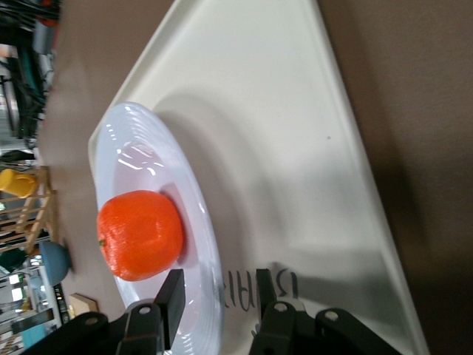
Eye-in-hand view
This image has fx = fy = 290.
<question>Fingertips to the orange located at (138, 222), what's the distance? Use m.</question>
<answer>It's 0.086 m.</answer>
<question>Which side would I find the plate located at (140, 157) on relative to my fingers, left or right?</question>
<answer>The answer is left.</answer>
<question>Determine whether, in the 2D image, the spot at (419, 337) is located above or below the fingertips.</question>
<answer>In the 2D image, the spot at (419, 337) is below the fingertips.</answer>
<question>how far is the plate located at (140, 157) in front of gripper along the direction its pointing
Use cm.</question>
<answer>The plate located at (140, 157): 9.5 cm.</answer>
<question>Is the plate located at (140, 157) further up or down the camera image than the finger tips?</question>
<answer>The plate located at (140, 157) is further up in the camera image.</answer>
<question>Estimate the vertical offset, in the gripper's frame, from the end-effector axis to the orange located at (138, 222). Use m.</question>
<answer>Move 0.021 m up.</answer>
